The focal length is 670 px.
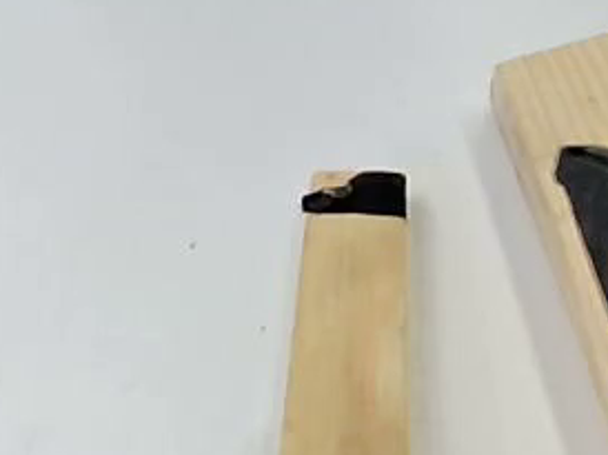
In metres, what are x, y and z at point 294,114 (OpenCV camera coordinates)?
(-0.003, -0.040, 0.238)

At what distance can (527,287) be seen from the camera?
19.1cm

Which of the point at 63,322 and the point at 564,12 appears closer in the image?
the point at 63,322

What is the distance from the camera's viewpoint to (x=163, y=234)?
21.0 cm

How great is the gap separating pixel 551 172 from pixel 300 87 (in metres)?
0.094

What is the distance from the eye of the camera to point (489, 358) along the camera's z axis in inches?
7.07

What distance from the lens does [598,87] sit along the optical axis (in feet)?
0.668

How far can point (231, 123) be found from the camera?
0.780 ft

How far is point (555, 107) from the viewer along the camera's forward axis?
0.201 m

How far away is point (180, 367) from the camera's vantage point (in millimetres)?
184

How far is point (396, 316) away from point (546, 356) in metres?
0.037

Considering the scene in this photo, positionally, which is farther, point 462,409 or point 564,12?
point 564,12

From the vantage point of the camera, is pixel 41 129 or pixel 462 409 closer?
pixel 462 409

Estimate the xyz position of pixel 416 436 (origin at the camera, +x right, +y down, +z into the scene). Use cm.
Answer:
(2.5, 4.7, 16.8)

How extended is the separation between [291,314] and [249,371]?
20 millimetres

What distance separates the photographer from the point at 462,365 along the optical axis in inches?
7.06

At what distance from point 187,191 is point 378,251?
7.0 cm

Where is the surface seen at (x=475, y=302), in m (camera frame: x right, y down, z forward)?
(0.044, 0.019, 0.189)

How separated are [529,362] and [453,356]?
0.67 inches

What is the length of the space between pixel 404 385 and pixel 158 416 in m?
0.062

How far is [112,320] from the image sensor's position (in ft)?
0.632
